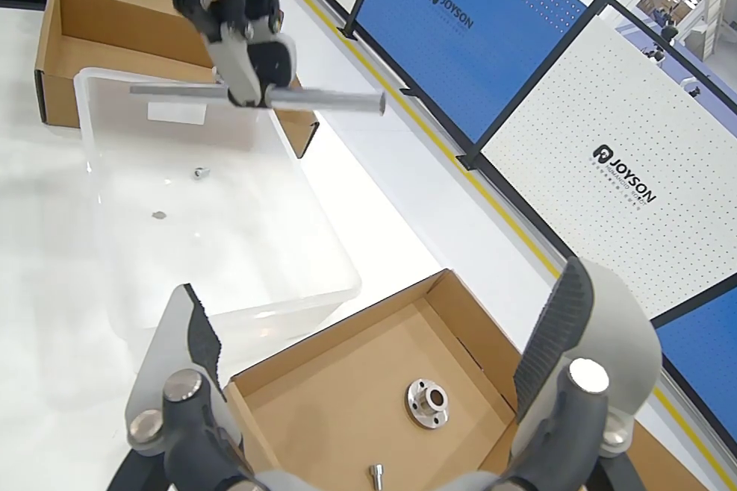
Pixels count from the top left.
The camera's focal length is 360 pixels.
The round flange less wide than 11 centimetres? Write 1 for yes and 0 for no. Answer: 1
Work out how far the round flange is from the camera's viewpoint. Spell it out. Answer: thirty-seven centimetres
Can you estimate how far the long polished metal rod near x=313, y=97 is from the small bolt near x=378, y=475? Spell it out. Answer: thirty-two centimetres
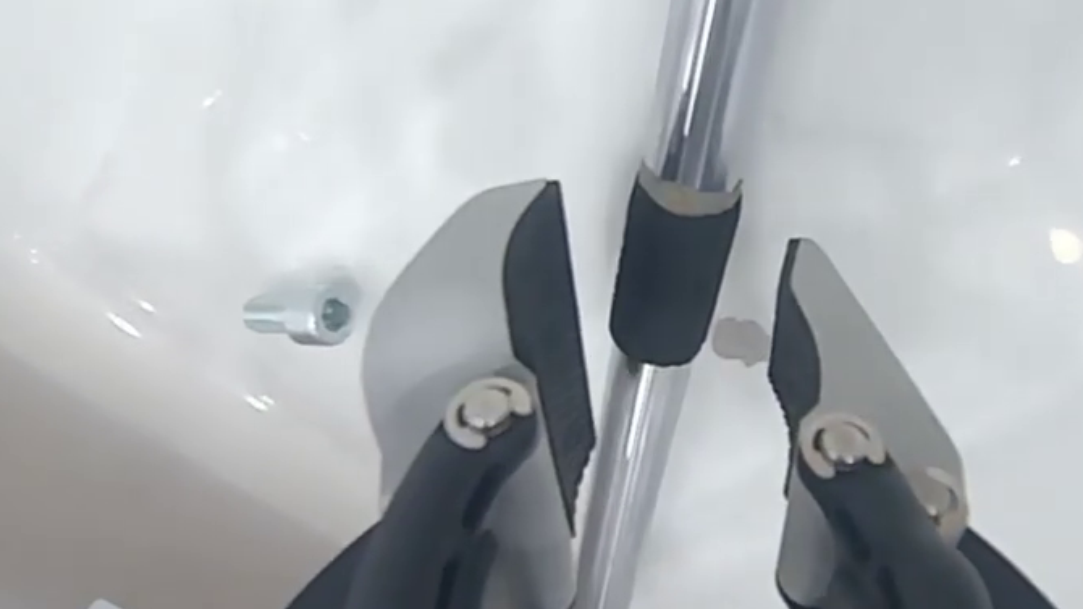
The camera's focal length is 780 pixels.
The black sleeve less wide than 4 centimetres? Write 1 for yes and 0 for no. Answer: 1
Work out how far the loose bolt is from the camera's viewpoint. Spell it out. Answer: sixteen centimetres
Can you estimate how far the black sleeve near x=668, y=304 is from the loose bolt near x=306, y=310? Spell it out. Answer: eight centimetres
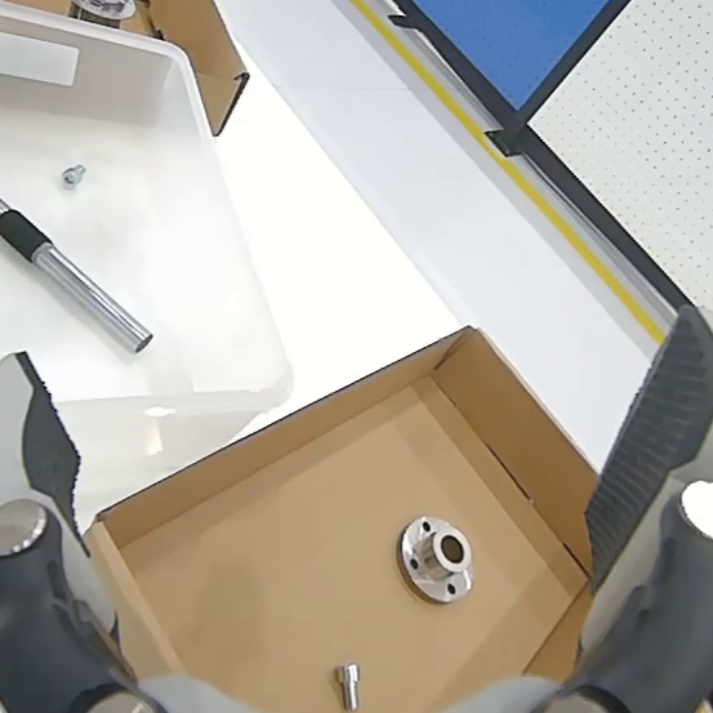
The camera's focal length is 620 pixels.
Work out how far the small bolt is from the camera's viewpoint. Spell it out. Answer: thirty-one centimetres
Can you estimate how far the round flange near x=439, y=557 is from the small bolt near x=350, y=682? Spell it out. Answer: nine centimetres
